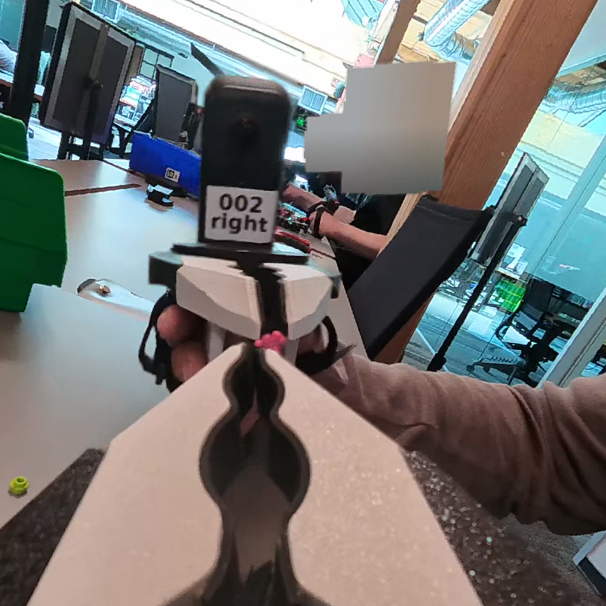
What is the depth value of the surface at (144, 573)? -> Around 2.5 inches.
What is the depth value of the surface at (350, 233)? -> Around 74.8 inches.
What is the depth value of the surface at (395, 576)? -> Around 2.7 inches.
